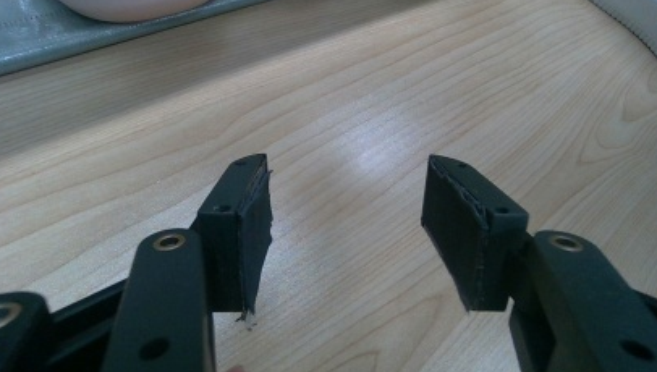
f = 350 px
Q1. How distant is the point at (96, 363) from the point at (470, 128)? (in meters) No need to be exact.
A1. 0.21

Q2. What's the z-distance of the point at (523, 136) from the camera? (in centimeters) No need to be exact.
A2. 22

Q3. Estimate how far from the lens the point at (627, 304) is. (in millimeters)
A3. 57

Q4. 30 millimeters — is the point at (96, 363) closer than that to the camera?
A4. Nope.

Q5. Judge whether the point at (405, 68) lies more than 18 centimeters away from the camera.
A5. Yep.

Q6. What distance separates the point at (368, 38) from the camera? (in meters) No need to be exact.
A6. 0.23

